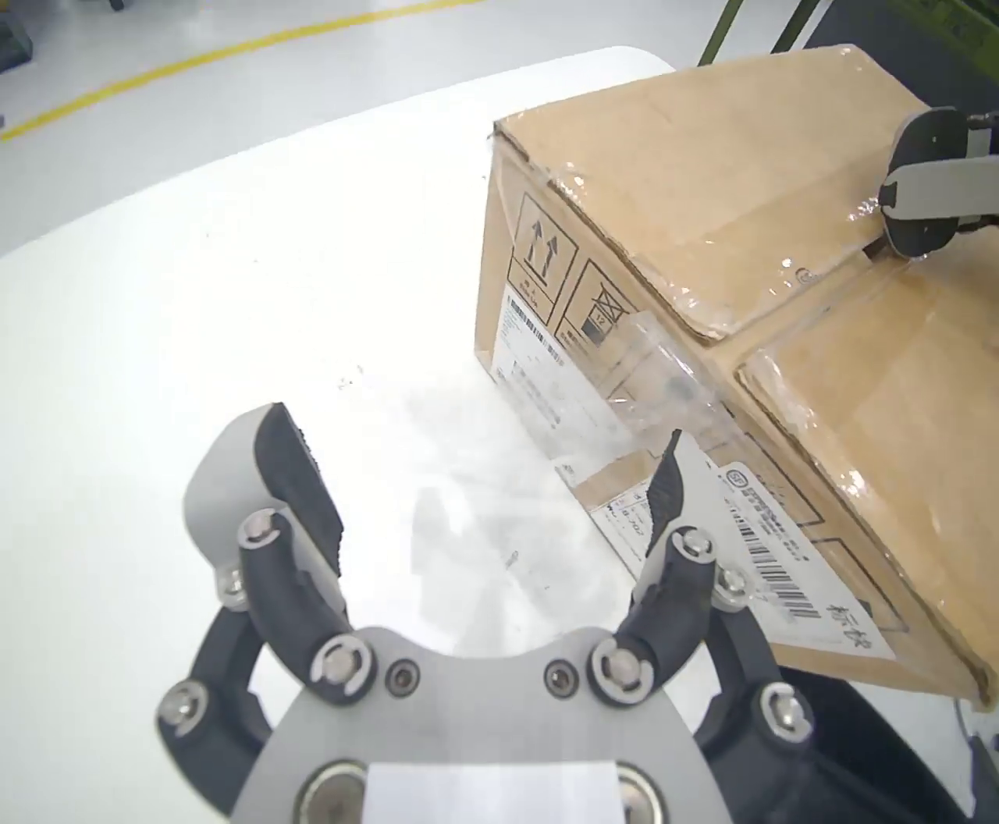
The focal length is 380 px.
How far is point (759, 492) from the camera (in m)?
0.128
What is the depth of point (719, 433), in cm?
12.9
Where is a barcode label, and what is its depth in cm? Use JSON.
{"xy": [511, 301], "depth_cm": 20.4}
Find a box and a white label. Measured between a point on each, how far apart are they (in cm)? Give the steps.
Box: at (667, 224), depth ≈ 13.2 cm
White label: at (574, 424), depth ≈ 21.1 cm
Difference in the image plane ≈ 7.6 cm
Depth difference = 21.1 - 13.2 = 7.9 cm
Total distance = √(difference in the image plane² + depth difference²) = √(7.6² + 7.9²) = 11.0 cm
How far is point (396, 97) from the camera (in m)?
1.423
